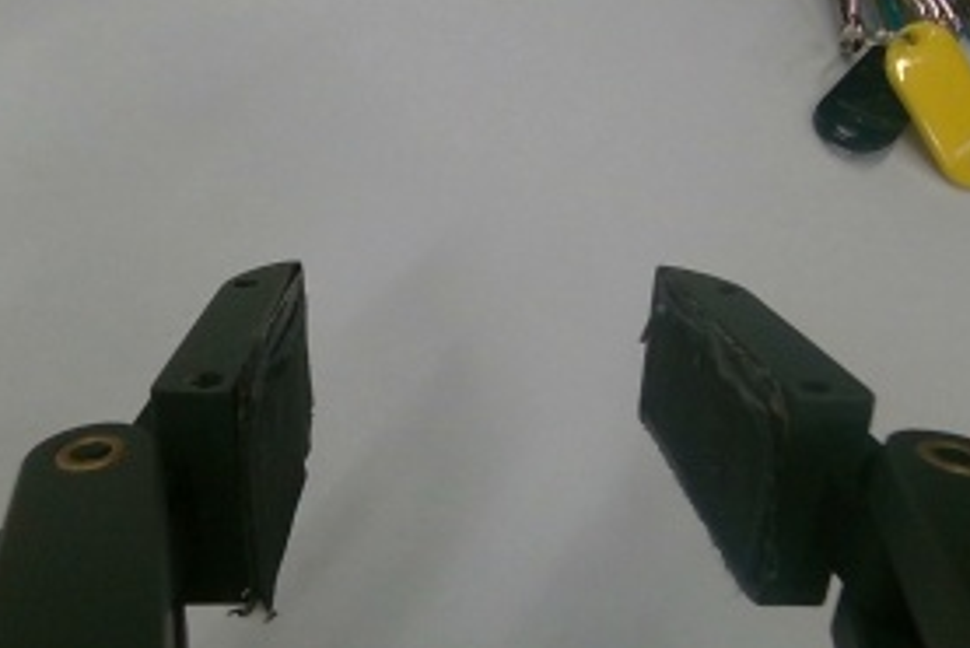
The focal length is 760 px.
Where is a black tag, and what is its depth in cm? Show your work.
Location: (859, 117)
Endpoints: (841, 81), (895, 135)
Size in the image = sqrt((895 - 841)^2 + (135 - 81)^2) = 76 px
Actual size: about 2.0 cm
Depth = focal length * actual size / size in the image = 760 * 2.0 / 76 = 20.0 cm
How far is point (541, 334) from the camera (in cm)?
17.0
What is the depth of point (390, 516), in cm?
15.0
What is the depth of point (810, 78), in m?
0.210
